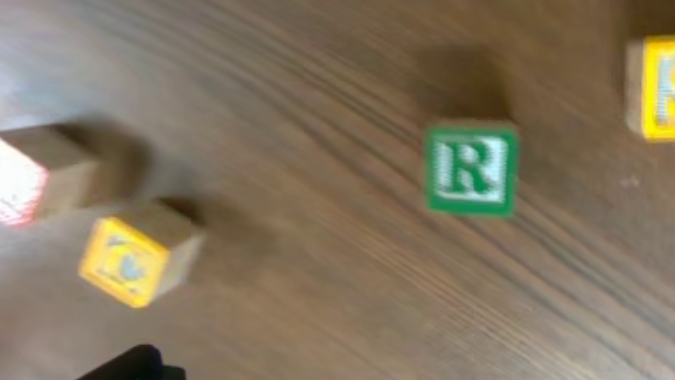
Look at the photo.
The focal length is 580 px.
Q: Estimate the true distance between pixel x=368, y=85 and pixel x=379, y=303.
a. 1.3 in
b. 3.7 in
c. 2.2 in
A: b
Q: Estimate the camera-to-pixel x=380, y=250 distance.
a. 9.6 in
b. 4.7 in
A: a
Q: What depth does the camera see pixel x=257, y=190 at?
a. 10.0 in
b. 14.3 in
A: a
